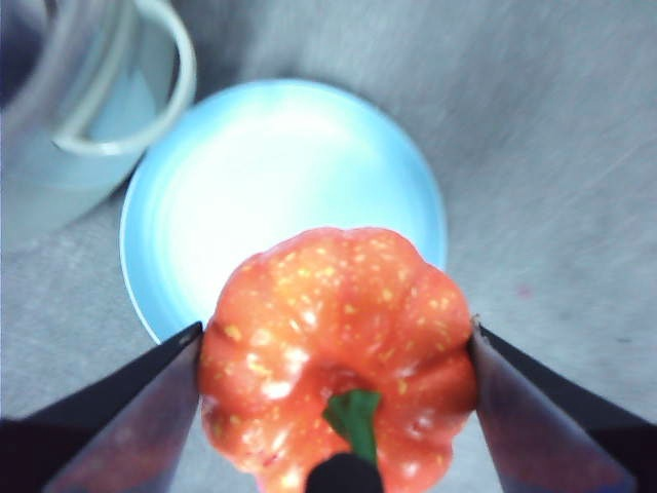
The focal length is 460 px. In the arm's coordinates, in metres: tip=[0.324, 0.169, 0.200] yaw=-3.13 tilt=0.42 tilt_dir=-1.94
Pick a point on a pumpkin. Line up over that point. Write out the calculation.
Pumpkin: at (338, 354)
Going straight down, the gripper lands at: (336, 334)
Error right in the image ≈ -0.004 m
Error up in the image ≈ 0.001 m
Image right, in the arm's axes = (cos(yaw), sin(yaw)) = (cos(-3.13), sin(-3.13)) = (-1.000, -0.012)
Image up, in the arm's axes = (-sin(yaw), cos(yaw)) = (0.012, -1.000)
Move = error right × image right + error up × image up = -0.004 × (-1.000, -0.012) + 0.001 × (0.012, -1.000) = (0.004, -0.001) m
Goal = tip + move = (0.324, 0.169) + (0.004, -0.001) = (0.328, 0.168) m
Length of the move = √(0.004² + (-0.001)²) = 0.004 m
Already lined up (within 0.02 m)? 0.004 < 0.02, so yes
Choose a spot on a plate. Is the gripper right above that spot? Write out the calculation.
Plate: at (286, 195)
Going straight down, the gripper lands at: (336, 334)
Error right in the image ≈ -0.003 m
Error up in the image ≈ 0.062 m
Image right, in the arm's axes = (cos(yaw), sin(yaw)) = (cos(-3.13), sin(-3.13)) = (-1.000, -0.012)
Image up, in the arm's axes = (-sin(yaw), cos(yaw)) = (0.012, -1.000)
Move = error right × image right + error up × image up = -0.003 × (-1.000, -0.012) + 0.062 × (0.012, -1.000) = (0.004, -0.062) m
Goal = tip + move = (0.324, 0.169) + (0.004, -0.062) = (0.328, 0.107) m
Length of the move = √(0.004² + (-0.062)²) = 0.062 m
Lined up (within 0.02 m)? 0.062 ≥ 0.02, so no
